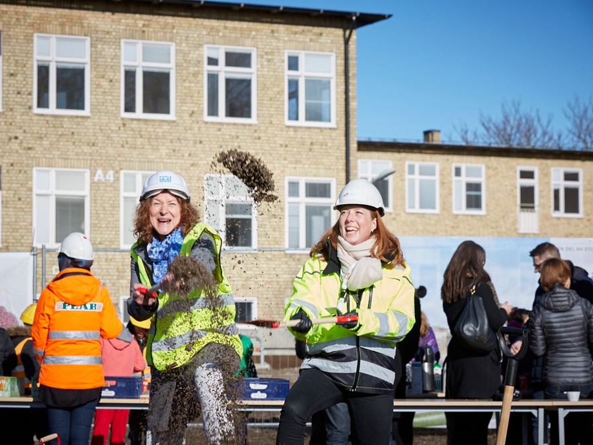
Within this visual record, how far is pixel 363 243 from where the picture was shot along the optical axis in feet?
17.0

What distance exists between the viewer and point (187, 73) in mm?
22923

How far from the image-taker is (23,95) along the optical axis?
855 inches

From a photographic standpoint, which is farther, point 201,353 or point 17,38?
point 17,38

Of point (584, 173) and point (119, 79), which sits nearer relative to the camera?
point (119, 79)

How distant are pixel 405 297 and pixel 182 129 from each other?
60.2ft

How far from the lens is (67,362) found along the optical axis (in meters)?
6.52

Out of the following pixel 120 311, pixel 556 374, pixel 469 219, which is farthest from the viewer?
pixel 469 219

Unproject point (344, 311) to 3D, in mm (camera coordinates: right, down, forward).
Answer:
(293, 542, 4968)

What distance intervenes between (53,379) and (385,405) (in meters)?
2.92

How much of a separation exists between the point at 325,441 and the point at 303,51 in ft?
60.9

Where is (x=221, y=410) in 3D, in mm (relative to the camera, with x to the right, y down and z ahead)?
(-464, 1158, 4999)

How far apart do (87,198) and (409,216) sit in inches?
548

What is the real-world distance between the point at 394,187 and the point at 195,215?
86.6 ft

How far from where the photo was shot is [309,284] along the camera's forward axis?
16.6ft

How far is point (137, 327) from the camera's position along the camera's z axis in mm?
8842

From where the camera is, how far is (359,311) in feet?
15.7

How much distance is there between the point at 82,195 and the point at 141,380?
15.0 m

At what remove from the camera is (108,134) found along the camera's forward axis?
22.2m

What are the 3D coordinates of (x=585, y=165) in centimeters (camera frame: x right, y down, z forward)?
(1195, -237, 3375)

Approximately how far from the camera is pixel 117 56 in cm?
2242

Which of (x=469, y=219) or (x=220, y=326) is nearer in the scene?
(x=220, y=326)

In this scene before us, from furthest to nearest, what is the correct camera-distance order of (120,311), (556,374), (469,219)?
(469,219), (120,311), (556,374)
